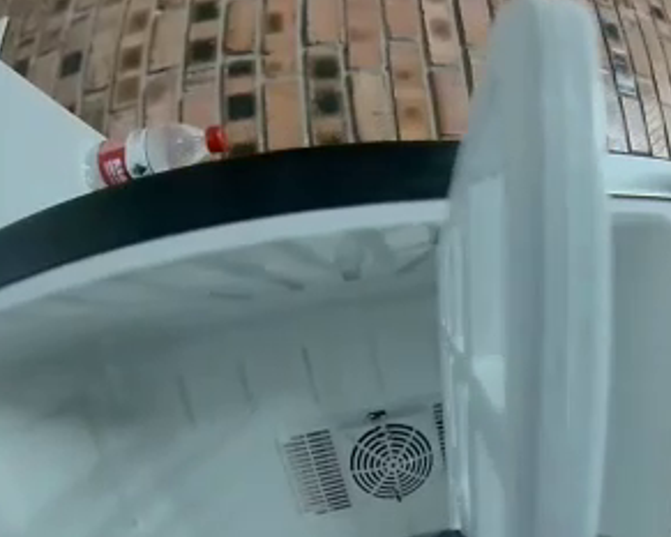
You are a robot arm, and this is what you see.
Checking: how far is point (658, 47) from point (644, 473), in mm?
866 mm
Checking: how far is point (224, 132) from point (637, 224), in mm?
499 mm
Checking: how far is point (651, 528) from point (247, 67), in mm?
647 mm
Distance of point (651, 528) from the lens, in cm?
9.1 cm
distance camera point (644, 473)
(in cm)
10.2 cm
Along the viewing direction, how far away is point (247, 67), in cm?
50.6 cm
